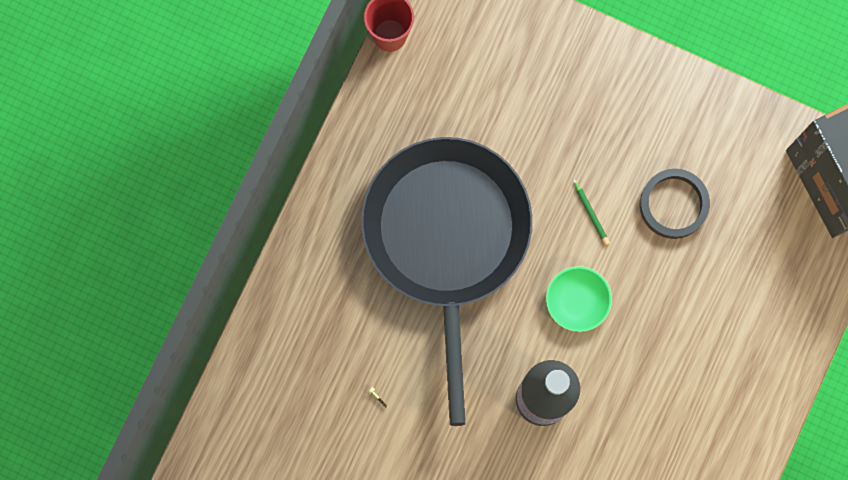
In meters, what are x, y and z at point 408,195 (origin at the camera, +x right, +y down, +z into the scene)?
(-0.022, -0.063, 2.955)

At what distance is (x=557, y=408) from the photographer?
270.6 cm

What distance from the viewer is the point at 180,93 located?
377.6 cm

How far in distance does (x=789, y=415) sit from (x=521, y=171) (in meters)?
0.510

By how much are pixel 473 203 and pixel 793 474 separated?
1043mm

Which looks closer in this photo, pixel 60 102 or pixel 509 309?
pixel 509 309

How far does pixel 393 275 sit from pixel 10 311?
106.2cm

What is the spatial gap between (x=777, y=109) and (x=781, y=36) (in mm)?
852

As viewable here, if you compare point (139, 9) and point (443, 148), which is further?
point (139, 9)

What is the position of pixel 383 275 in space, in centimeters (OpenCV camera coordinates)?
(-5.6, 4.9, 289.6)

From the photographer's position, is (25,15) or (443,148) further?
(25,15)

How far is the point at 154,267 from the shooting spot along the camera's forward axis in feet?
12.232

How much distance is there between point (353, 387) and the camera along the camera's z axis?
9.572 ft

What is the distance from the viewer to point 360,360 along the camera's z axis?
115.09 inches

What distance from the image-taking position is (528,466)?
290.3cm

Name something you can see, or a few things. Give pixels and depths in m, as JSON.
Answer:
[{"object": "bowl", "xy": [579, 298], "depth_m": 2.934}, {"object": "bottle", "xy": [547, 393], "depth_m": 2.663}]

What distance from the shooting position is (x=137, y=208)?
374.4 centimetres

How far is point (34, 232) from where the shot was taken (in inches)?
147.09
